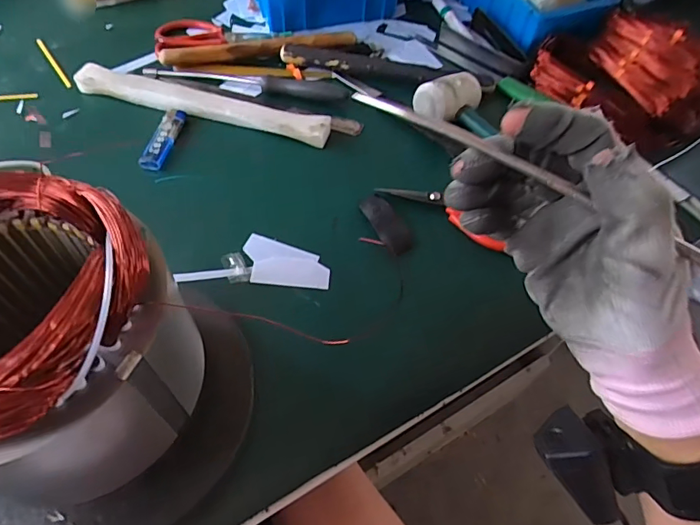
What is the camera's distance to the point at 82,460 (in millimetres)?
311

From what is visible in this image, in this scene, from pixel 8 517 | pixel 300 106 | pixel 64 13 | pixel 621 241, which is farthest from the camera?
pixel 64 13

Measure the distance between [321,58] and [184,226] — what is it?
0.276m

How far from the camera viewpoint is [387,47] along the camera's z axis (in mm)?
633

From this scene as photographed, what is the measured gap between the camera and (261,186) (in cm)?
50.1

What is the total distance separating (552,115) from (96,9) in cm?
67.0

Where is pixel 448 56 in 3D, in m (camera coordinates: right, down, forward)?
(0.133, -0.277, 0.634)

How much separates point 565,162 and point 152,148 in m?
0.415

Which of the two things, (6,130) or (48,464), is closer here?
(48,464)

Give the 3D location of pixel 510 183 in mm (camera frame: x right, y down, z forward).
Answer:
(80, -39, 234)

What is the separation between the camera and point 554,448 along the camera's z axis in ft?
0.837

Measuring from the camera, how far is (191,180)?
0.495 m

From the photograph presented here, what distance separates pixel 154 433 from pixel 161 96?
384mm

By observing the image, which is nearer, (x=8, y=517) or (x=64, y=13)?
(x=8, y=517)

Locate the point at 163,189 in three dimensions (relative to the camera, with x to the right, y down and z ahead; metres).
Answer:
(-0.191, -0.075, 0.482)

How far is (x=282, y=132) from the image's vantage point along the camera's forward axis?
51.4 cm

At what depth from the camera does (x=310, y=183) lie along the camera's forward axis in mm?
505

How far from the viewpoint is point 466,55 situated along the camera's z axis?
619 mm

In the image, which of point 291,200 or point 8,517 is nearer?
point 8,517

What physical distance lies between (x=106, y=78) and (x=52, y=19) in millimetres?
177

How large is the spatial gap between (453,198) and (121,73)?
49.3 centimetres

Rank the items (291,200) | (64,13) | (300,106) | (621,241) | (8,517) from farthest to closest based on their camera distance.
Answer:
1. (64,13)
2. (300,106)
3. (291,200)
4. (8,517)
5. (621,241)

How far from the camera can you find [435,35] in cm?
64.1
